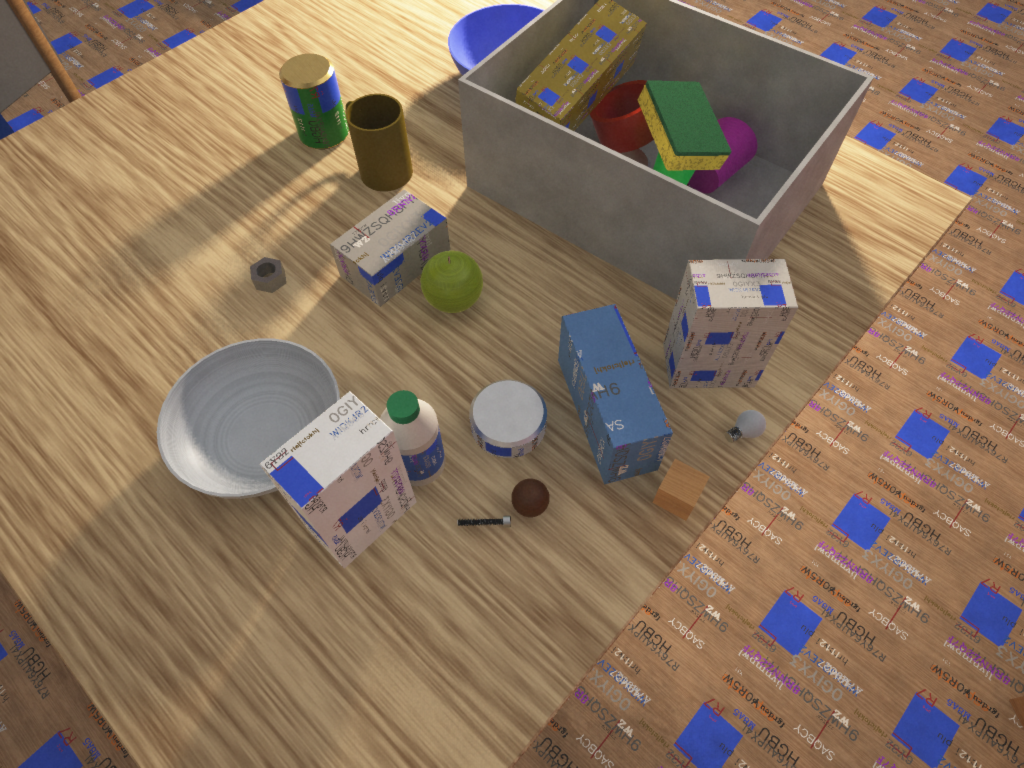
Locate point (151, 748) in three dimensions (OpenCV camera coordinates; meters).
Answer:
(-0.324, 0.327, 0.636)

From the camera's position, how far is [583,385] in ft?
2.454

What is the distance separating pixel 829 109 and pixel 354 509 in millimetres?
766

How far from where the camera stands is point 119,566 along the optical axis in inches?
28.43

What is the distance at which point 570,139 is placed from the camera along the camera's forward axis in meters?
0.809

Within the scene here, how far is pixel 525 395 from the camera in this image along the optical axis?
0.782 metres

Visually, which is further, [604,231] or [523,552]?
[604,231]

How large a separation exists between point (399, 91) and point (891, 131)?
1.834 m

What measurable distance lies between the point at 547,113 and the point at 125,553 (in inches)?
27.11

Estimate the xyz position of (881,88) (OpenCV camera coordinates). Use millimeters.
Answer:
(1236, -989, 2370)

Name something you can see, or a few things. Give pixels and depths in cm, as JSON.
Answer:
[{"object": "can", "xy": [314, 100], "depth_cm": 96.9}]

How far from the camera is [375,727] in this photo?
643 mm

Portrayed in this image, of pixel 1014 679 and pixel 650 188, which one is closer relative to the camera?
pixel 650 188

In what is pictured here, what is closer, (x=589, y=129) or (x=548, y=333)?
(x=548, y=333)

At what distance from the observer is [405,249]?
0.861 metres

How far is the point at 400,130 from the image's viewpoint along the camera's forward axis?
36.73 inches

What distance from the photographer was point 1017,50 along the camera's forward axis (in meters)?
2.470

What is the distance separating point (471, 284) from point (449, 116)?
0.379 metres
